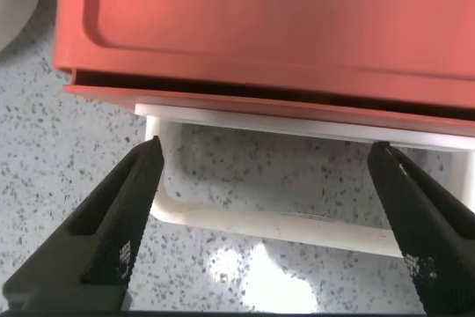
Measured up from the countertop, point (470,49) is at 0.08 m.
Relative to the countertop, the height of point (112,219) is 0.10 m.
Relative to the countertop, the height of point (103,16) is 0.08 m.
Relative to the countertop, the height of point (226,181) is 0.00 m.
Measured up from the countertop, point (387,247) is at 0.04 m.
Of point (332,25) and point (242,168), point (332,25) is higher.
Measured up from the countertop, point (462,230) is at 0.09 m.
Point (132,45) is 0.08 m above the countertop.
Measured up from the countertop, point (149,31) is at 0.08 m.
